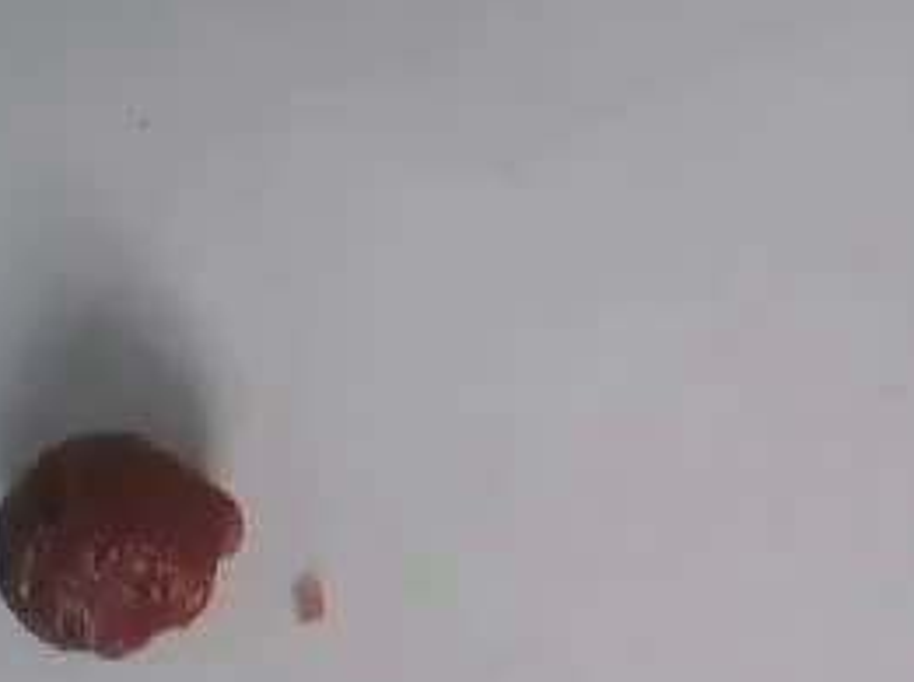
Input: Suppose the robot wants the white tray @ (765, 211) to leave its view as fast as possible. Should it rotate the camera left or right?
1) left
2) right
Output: 1
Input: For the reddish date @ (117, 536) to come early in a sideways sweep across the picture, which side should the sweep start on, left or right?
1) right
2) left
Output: 2
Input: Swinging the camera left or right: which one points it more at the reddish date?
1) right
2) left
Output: 2
